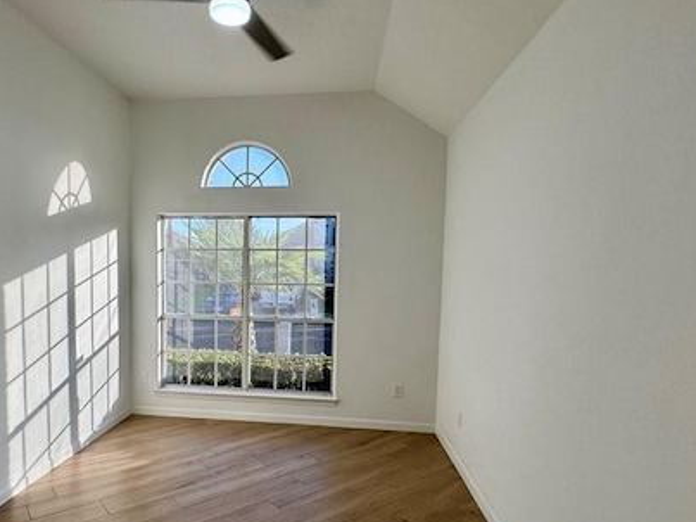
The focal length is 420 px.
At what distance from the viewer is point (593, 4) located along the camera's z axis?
1.76 m

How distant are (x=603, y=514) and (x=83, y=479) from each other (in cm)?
270

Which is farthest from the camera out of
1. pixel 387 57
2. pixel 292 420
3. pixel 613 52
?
pixel 292 420

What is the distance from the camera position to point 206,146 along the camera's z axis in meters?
3.65

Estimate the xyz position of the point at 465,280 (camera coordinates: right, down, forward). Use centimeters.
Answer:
(75, 16, 309)

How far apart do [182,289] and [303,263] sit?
3.76ft

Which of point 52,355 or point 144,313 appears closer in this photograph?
point 52,355

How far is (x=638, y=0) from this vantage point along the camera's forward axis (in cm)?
152

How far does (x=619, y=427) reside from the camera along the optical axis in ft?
4.71

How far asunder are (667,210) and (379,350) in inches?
102

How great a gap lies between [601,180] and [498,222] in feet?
3.04

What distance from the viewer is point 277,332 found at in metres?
3.78

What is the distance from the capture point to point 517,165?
7.77ft

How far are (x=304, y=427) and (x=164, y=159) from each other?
8.71 ft

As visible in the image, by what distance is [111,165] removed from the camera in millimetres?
3249

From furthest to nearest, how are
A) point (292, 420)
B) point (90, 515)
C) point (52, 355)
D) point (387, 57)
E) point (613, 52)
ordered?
1. point (292, 420)
2. point (387, 57)
3. point (52, 355)
4. point (90, 515)
5. point (613, 52)

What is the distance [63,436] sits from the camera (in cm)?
254

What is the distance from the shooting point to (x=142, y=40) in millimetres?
2672

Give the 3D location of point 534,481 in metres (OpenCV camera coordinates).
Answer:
(0.77, 0.96, 1.93)

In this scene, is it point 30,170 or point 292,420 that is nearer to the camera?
point 30,170

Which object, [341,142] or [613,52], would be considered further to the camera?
[341,142]

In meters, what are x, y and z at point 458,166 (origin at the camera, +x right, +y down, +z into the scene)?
(0.76, -0.67, 3.44)

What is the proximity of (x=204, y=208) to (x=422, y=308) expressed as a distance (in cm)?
206
